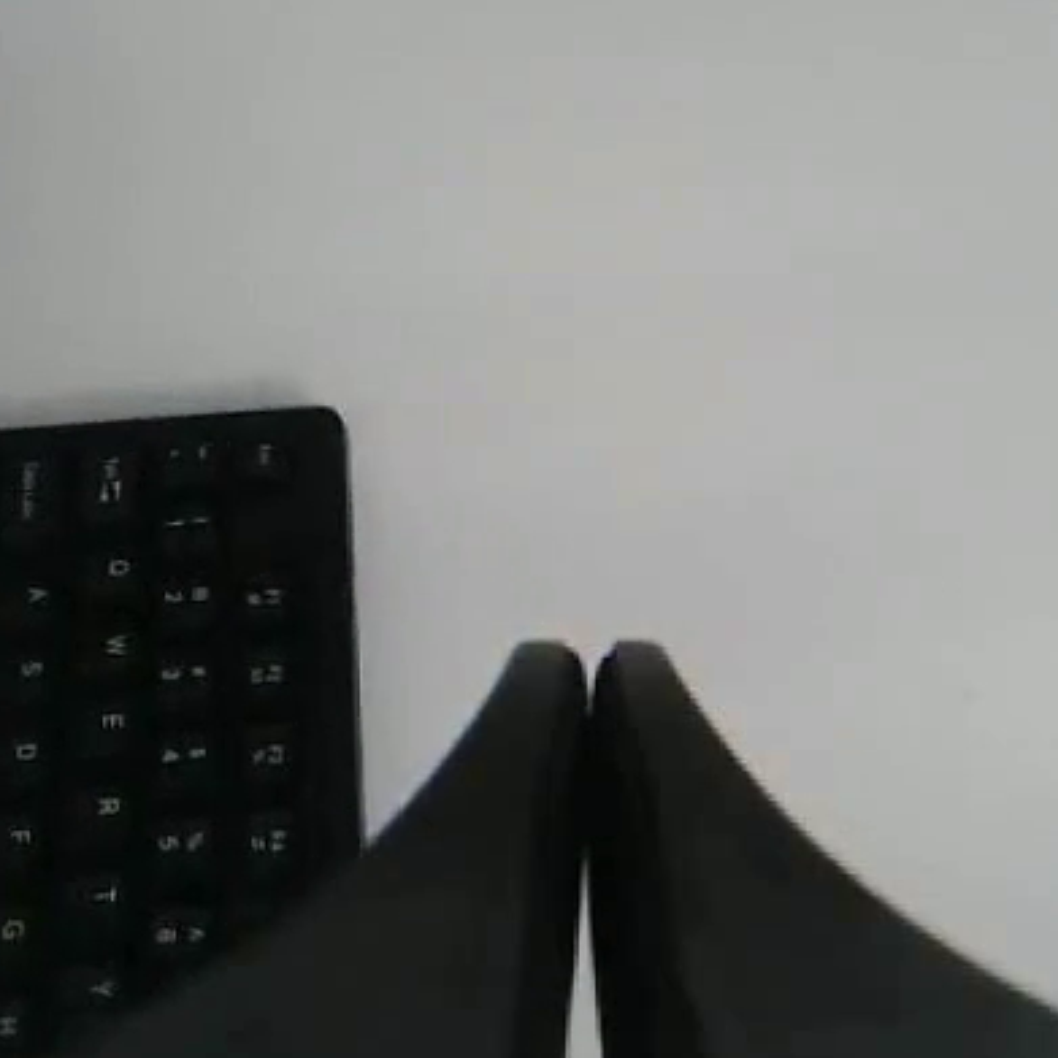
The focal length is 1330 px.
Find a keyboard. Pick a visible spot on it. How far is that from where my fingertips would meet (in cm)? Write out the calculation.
Where the fingertips would meet: pixel (589, 809), depth ≈ 12.0 cm
Keyboard: pixel (41, 759), depth ≈ 30.3 cm
Forward = object depth − fingertip depth = 30.3 − 12.0 = 18.3 cm
Right of the fingertips ≈ -12.1 cm
Down from the fingertips ≈ 3.9 cm
Straight-line distance = √(forward² + right² + down²) = √(18.3² + (-12.1)² + 3.9²) = 22.3 cm
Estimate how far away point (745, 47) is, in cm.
44.0
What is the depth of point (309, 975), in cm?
6.3
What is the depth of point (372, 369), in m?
0.375
